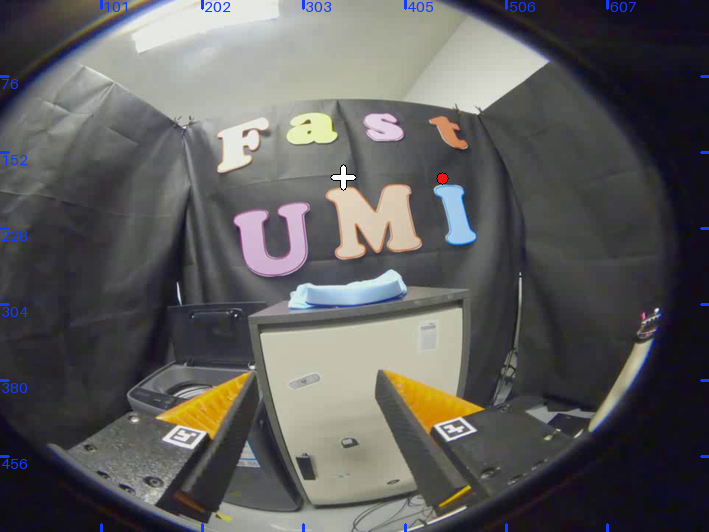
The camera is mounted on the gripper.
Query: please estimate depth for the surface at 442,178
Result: around 93.0 cm
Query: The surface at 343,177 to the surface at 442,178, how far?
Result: around 42.7 cm
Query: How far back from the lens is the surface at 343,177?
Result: around 87.0 cm
